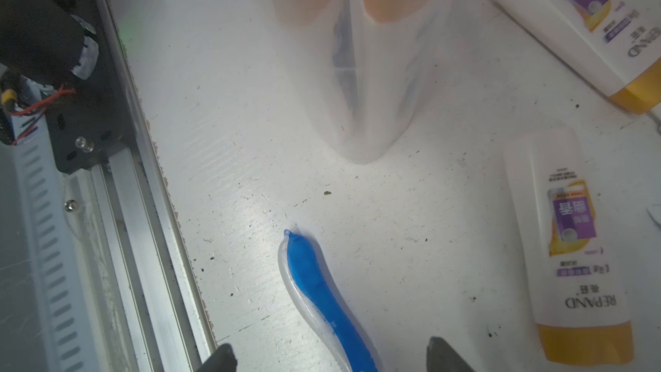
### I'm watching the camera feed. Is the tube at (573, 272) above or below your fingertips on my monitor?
above

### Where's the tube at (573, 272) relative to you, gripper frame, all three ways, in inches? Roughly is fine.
right by 5, up by 0, forward by 2

